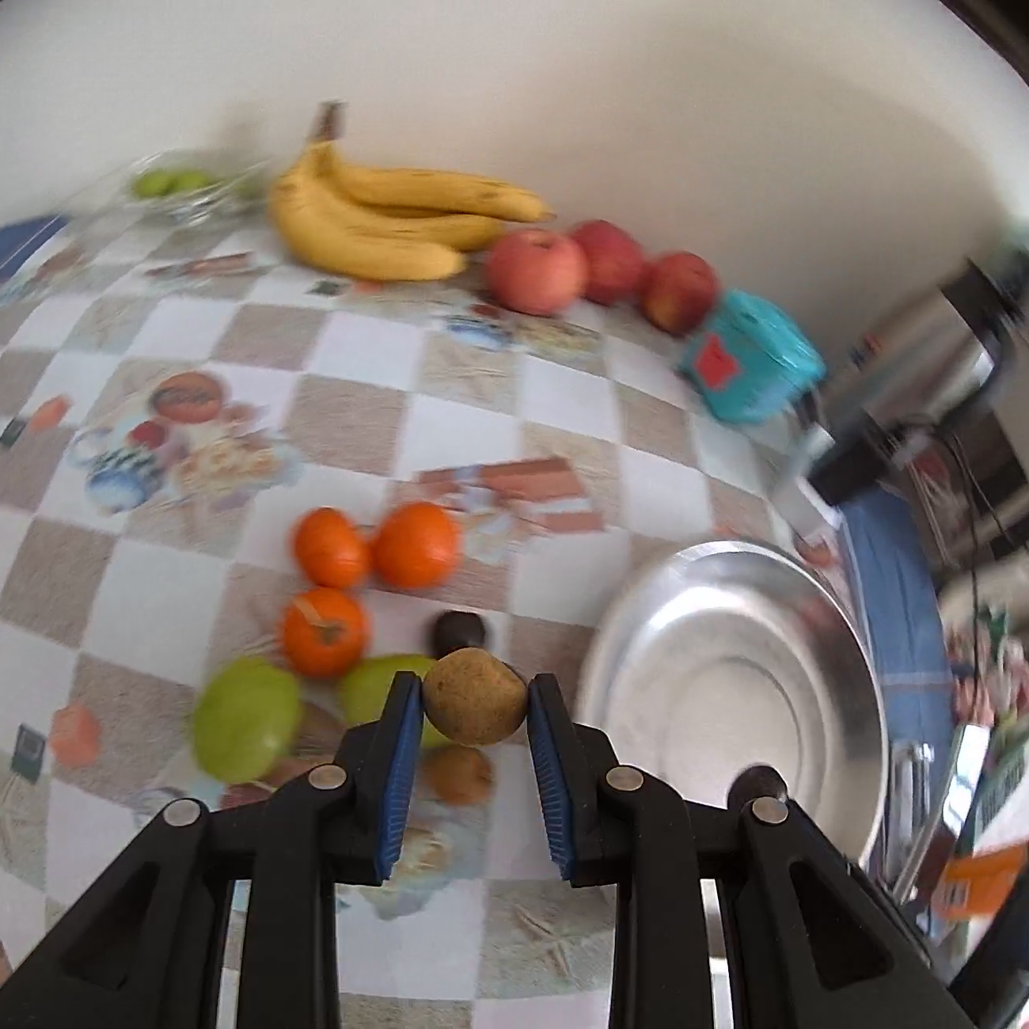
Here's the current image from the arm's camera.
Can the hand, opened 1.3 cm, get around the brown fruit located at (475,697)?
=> No
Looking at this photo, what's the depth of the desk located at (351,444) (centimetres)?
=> 24.5 cm
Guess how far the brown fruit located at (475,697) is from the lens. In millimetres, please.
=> 113 mm
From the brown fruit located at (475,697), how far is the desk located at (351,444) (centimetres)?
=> 17.4 cm
